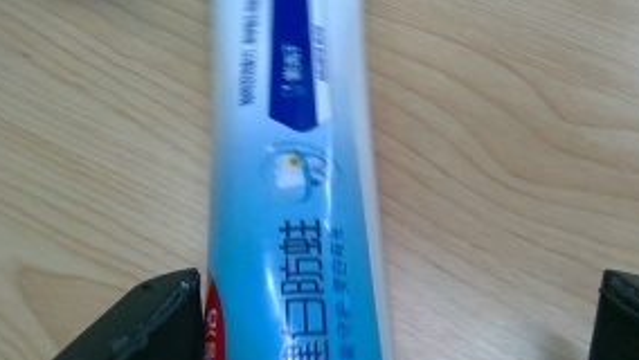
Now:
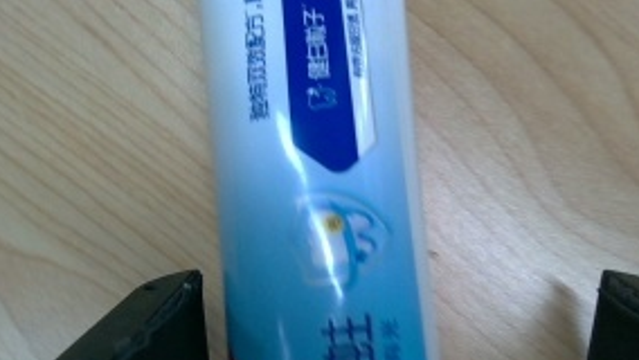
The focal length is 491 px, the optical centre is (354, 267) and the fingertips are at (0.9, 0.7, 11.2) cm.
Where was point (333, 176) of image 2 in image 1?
[297, 134]
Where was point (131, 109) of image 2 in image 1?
[151, 158]
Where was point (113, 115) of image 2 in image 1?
[137, 164]
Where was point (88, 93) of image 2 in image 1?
[117, 152]
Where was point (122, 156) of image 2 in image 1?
[143, 190]
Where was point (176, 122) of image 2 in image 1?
[187, 162]
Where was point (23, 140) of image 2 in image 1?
[64, 192]
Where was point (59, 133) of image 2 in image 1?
[93, 183]
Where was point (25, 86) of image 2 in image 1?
[67, 154]
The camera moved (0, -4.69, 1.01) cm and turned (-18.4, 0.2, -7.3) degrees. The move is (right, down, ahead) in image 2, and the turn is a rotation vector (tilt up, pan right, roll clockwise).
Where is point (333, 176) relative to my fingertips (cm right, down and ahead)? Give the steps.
In image 1: (297, 134)
Lens distortion: small
Without the rotation = (297, 134) rotated by (18.4, -0.2, 7.3) degrees = (317, -66)
Parallax in y = -66 − 176 = -242 px
Pixels from centre = -66 − 267 = -333 px
Depth = (focal length × move down − pixels from centre × move ahead) ÷ parallax = (491 × (-4.69) − (-333) × 1.01) ÷ (-242) = (-2302.79 − (-336.33)) ÷ (-242) = -1966.46 ÷ (-242) = 8.1 cm
Right of the camera = (x − centre x) × depth ÷ focal length = (333 − 354) × 8.1 ÷ 491 = -0.3 cm
Down from the camera = (y − centre y) × depth ÷ focal length = (176 − 267) × 8.1 ÷ 491 = -1.5 cm
Offset = (right, down, depth) − fingertips = (-0.3, -1.5, 8.1) − (0.9, 0.7, 11.2) = (-1.2, -2.2, -3.1) cm
Between the fingers? no
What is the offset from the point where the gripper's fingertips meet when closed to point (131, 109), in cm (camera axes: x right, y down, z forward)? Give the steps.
In image 1: (151, 158)
Lens distortion: small
Without the rotation = (151, 158) rotated by (18.4, -0.2, 7.3) degrees = (148, -58)
Parallax in y = -58 − 109 = -167 px
Pixels from centre = -58 − 267 = -325 px
Depth = (focal length × move down − pixels from centre × move ahead) ÷ parallax = (491 × (-4.69) − (-325) × 1.01) ÷ (-167) = (-2302.79 − (-328.25)) ÷ (-167) = -1974.54 ÷ (-167) = 11.8 cm
Right of the camera = (x − centre x) × depth ÷ focal length = (131 − 354) × 11.8 ÷ 491 = -5.4 cm
Down from the camera = (y − centre y) × depth ÷ focal length = (109 − 267) × 11.8 ÷ 491 = -3.8 cm
Offset = (right, down, depth) − fingertips = (-5.4, -3.8, 11.8) − (0.9, 0.7, 11.2) = (-6.3, -4.5, 0.6) cm
Between the fingers? no
